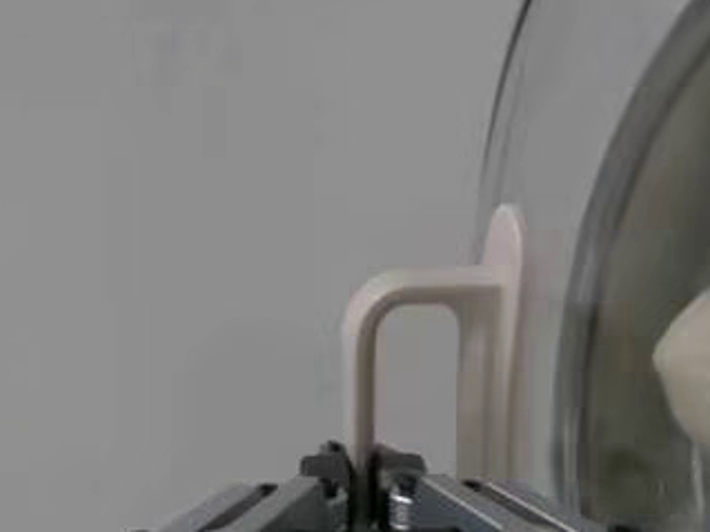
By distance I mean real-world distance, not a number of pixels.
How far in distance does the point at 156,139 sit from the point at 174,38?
71mm

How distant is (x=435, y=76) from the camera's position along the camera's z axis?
525 millimetres

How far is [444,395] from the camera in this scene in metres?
0.530

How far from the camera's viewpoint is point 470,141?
0.527 m

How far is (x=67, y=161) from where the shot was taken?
501 millimetres

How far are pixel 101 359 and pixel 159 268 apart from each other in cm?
7.6

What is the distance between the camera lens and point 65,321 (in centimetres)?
50.2

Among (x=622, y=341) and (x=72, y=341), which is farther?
(x=72, y=341)

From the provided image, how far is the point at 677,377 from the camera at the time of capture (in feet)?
1.004

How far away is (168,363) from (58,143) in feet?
0.560

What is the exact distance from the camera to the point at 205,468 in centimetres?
51.9

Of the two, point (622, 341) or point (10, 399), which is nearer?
point (622, 341)

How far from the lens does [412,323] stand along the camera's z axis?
1.729ft

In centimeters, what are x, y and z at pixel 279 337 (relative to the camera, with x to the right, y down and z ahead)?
(-5.4, 5.1, 51.9)

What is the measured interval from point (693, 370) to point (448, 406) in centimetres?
24.8

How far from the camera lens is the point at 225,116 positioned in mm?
511

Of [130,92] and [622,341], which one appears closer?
[622,341]

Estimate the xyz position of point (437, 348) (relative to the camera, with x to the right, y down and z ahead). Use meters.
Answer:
(0.059, 0.059, 0.529)

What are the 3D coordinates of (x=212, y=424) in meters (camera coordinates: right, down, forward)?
(-0.103, 0.113, 0.518)

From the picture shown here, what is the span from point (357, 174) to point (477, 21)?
0.454ft

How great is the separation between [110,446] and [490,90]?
1.215 ft
